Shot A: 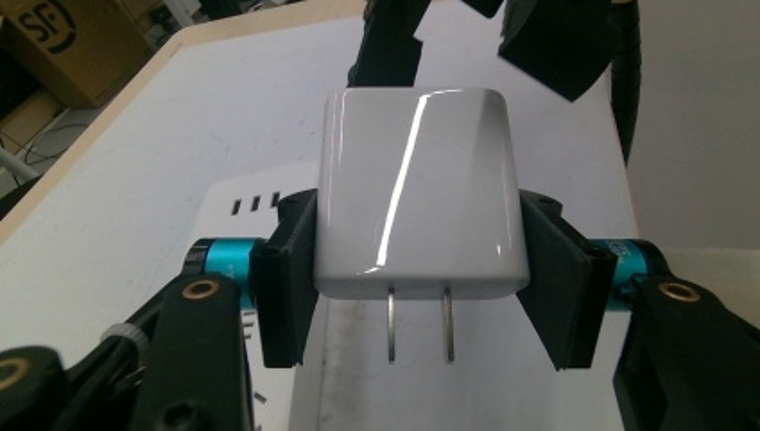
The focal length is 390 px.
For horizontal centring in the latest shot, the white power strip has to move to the right.
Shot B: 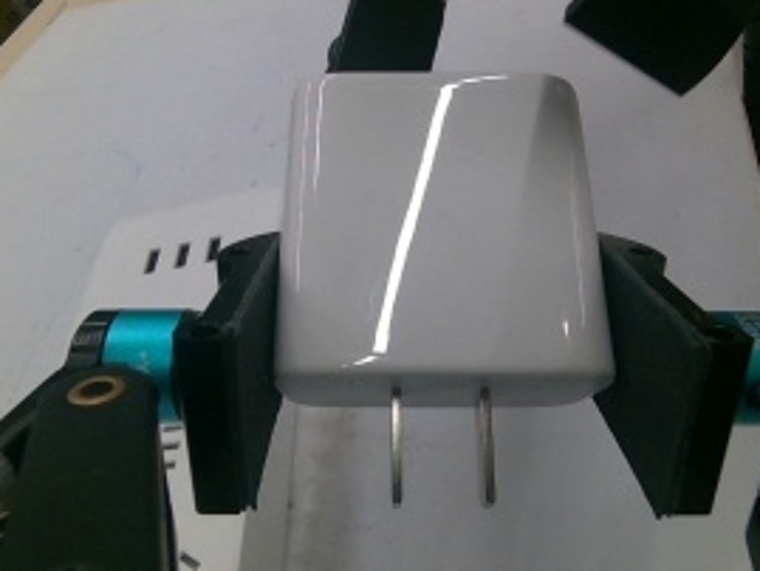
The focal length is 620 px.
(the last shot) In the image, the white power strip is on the left.
